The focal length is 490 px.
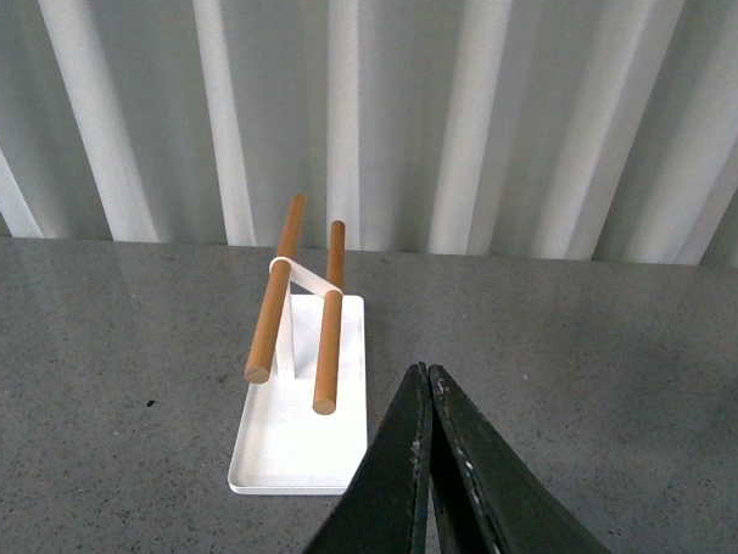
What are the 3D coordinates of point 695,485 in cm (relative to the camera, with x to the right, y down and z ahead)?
(27.1, 17.3, 39.4)

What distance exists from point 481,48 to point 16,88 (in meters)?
0.55

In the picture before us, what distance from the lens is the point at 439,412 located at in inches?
3.20

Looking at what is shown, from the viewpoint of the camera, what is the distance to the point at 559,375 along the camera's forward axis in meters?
0.49

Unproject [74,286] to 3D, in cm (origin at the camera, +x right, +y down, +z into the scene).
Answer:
(-35.8, 1.2, 59.1)

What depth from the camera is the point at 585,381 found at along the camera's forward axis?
49.0 cm

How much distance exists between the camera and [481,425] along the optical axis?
7.9cm

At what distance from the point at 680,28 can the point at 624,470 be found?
495mm

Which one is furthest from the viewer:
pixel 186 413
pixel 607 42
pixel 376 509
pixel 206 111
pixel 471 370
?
pixel 206 111

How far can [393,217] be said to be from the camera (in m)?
0.67

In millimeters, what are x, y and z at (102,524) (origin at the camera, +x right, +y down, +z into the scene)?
(-192, 178, 348)

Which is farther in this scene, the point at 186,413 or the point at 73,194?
the point at 73,194

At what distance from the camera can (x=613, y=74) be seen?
55.3 centimetres

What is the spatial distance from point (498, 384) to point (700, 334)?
0.918 ft

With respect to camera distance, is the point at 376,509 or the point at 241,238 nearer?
the point at 376,509

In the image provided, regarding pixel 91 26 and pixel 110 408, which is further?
pixel 91 26

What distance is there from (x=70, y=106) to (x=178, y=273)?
0.24m

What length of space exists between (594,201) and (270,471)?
1.742ft

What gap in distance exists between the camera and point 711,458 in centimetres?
41.7

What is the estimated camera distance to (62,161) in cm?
65.5

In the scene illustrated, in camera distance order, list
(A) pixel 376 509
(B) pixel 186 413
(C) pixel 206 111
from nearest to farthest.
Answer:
1. (A) pixel 376 509
2. (B) pixel 186 413
3. (C) pixel 206 111

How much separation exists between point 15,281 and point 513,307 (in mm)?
612

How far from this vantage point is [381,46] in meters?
0.53
